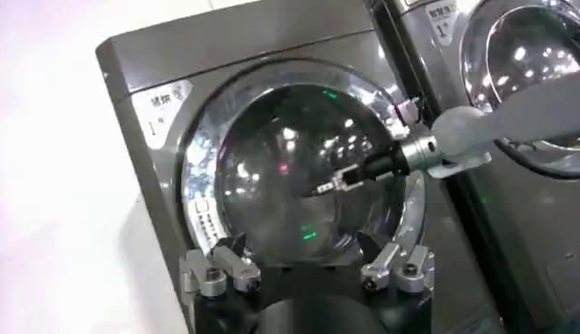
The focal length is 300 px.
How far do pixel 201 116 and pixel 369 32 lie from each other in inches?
19.17

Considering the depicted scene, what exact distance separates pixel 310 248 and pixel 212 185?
0.250m

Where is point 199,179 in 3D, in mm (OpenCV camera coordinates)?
(-180, 16, 593)

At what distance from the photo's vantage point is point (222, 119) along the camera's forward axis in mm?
610

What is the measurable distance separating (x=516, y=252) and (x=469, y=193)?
0.180m

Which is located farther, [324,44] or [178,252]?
[324,44]

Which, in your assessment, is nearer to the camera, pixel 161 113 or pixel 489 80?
pixel 161 113

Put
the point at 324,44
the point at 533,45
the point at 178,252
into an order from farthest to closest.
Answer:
1. the point at 533,45
2. the point at 324,44
3. the point at 178,252

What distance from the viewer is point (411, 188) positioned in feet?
2.125

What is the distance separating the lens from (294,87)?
0.652m

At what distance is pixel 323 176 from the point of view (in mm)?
687

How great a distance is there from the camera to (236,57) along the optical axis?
0.667 metres

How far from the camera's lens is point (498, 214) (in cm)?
75.5

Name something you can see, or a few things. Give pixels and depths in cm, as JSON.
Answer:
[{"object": "door", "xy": [294, 167], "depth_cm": 67.6}]

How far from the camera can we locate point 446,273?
690 mm

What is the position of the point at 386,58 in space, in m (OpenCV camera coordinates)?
(0.247, -0.289, 0.769)

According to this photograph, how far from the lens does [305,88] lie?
2.156 ft

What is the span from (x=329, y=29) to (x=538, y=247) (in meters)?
0.766
